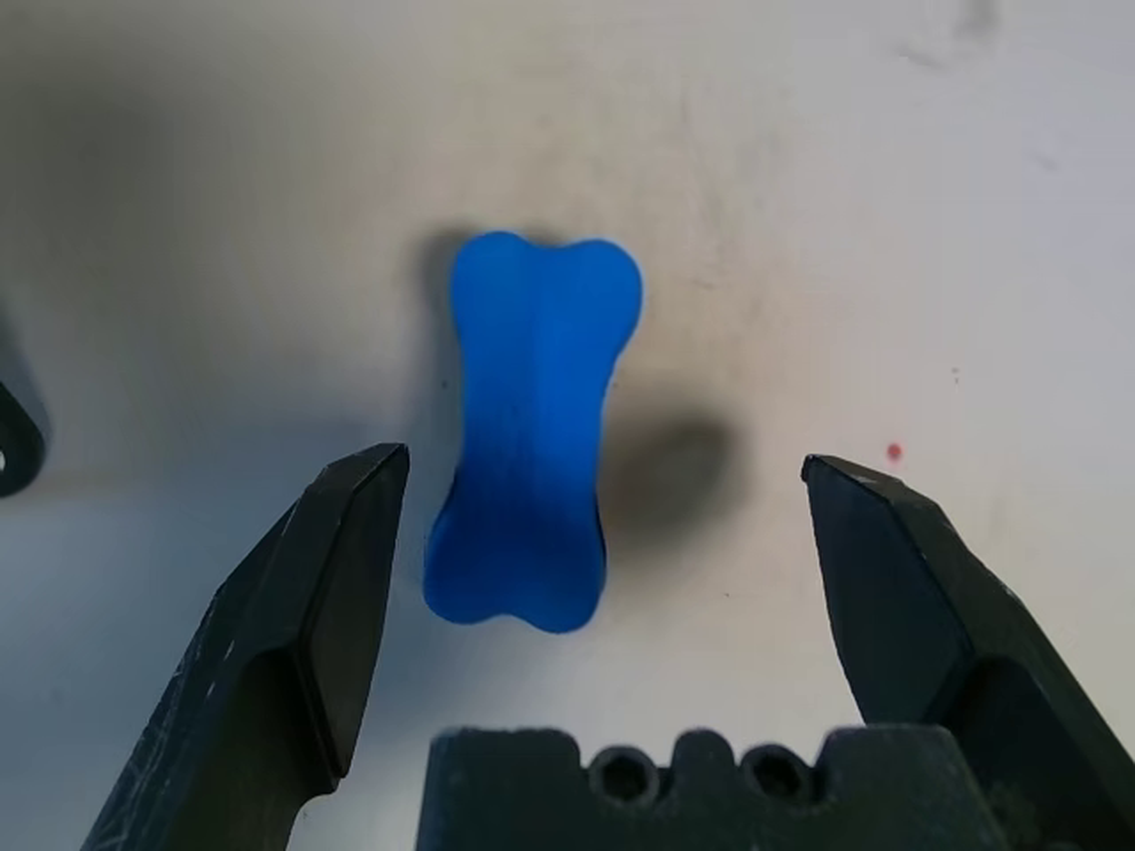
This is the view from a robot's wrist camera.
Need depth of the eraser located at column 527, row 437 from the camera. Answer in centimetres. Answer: 11.6
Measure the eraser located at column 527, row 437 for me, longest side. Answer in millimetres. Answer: 64
